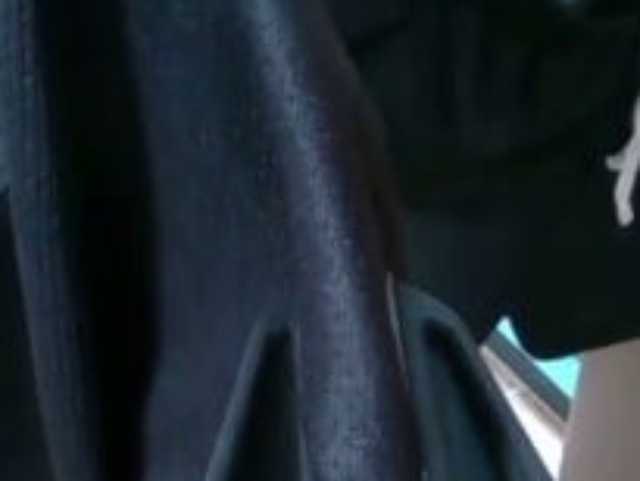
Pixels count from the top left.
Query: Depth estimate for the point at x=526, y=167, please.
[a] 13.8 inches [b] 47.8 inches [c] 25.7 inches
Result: c
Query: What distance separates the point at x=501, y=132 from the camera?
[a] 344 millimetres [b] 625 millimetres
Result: b
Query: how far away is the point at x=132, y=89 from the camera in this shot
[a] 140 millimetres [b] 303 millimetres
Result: a
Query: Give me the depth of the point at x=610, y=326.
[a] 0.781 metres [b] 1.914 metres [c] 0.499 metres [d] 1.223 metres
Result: a
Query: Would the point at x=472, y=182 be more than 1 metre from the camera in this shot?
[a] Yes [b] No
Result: b
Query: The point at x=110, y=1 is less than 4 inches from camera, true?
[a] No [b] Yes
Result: a
